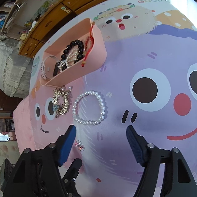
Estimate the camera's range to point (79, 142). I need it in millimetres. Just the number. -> 187
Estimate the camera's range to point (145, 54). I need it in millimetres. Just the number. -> 133
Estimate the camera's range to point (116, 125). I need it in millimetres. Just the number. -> 150
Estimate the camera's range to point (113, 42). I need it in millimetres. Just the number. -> 167
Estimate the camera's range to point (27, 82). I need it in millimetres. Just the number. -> 1297
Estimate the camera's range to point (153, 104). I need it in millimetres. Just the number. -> 122
